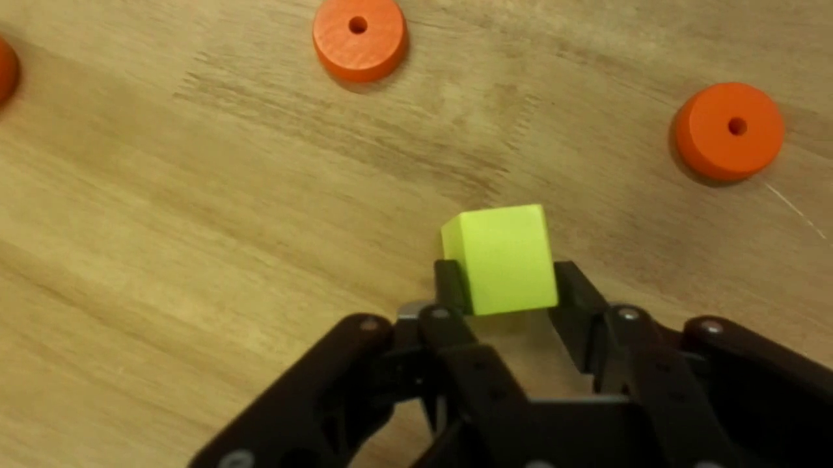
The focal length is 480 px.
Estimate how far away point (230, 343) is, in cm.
17.9
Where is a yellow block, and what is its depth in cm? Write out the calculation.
Pixel: (506, 249)
Edges: (491, 209), (505, 312)
Size in the image = sqrt((505 - 491)**2 + (312 - 209)**2) = 104 px
Actual size ~ 3.3 cm
Depth = focal length * actual size / size in the image = 480 * 3.3 / 104 = 15.2 cm
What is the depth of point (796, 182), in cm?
18.5
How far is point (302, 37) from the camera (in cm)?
19.5
